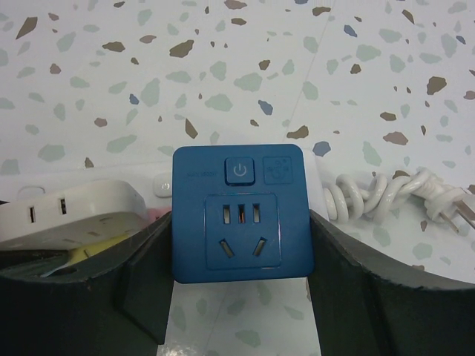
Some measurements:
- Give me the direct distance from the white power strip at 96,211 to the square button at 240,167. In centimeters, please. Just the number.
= 6.6
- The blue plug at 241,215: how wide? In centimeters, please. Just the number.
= 5.8
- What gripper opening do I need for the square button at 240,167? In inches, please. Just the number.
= 0.5
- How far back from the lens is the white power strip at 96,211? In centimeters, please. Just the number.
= 12.7
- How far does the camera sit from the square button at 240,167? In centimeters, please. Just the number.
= 12.6
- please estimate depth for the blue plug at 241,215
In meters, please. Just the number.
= 0.124
